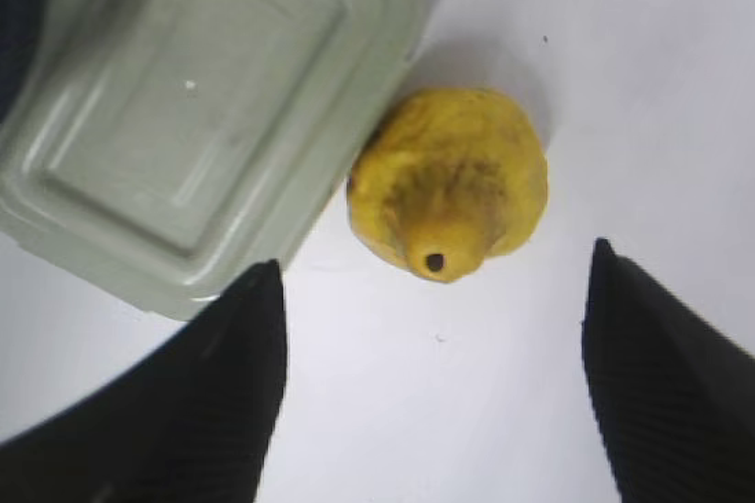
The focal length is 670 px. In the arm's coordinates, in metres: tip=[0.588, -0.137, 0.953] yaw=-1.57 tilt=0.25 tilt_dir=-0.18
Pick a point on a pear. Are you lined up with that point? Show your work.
Pear: at (447, 182)
Going straight down, the gripper lands at: (419, 201)
Error right in the image ≈ 0.009 m
Error up in the image ≈ 0.004 m
Image right, in the arm's axes = (cos(yaw), sin(yaw)) = (cos(-1.57), sin(-1.57)) = (0.001, -1.000)
Image up, in the arm's axes = (-sin(yaw), cos(yaw)) = (1.000, 0.001)
Move = error right * image right + error up * image up = 0.009 * (0.001, -1.000) + 0.004 * (1.000, 0.001) = (0.004, -0.009) m
Goal = tip + move = (0.588, -0.137) + (0.004, -0.009) = (0.592, -0.146) m
Length of the move = sqrt(0.004^2 + (-0.009)^2) = 0.010 m
Lined up (within 0.02 m)? 0.010 < 0.02, so yes
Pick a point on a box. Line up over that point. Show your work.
Box: at (193, 92)
Going straight down, the gripper lands at: (419, 201)
Error right in the image ≈ -0.070 m
Error up in the image ≈ 0.030 m
Image right, in the arm's axes = (cos(yaw), sin(yaw)) = (cos(-1.57), sin(-1.57)) = (0.001, -1.000)
Image up, in the arm's axes = (-sin(yaw), cos(yaw)) = (1.000, 0.001)
Move = error right * image right + error up * image up = -0.070 * (0.001, -1.000) + 0.030 * (1.000, 0.001) = (0.030, 0.070) m
Goal = tip + move = (0.588, -0.137) + (0.030, 0.070) = (0.618, -0.067) m
Length of the move = sqrt(0.030^2 + 0.070^2) = 0.076 m
Lined up before moving (within 0.02 m)? 0.076 >= 0.02, so no
